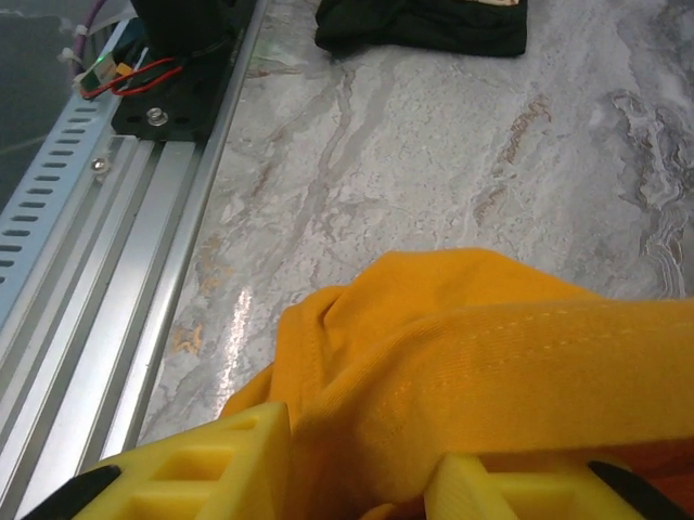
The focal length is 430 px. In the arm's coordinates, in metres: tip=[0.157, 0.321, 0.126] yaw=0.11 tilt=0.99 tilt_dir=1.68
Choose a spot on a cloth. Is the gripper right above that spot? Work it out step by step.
Cloth: at (468, 27)
Going straight down, the gripper lands at: (353, 420)
Offset right in the picture ~ 0.094 m
Offset up in the picture ~ 0.292 m
Picture right, in the arm's axes = (cos(yaw), sin(yaw)) = (cos(0.11), sin(0.11)) = (0.994, 0.110)
Picture up, in the arm's axes = (-sin(yaw), cos(yaw)) = (-0.110, 0.994)
Move = offset right * picture right + offset up * picture up = 0.094 * (0.994, 0.110) + 0.292 * (-0.110, 0.994) = (0.061, 0.301) m
Goal = tip + move = (0.157, 0.321) + (0.061, 0.301) = (0.218, 0.622) m
Distance to move = sqrt(0.061**2 + 0.301**2) = 0.307 m
Lined up (within 0.02 m)? 0.307 >= 0.02, so no
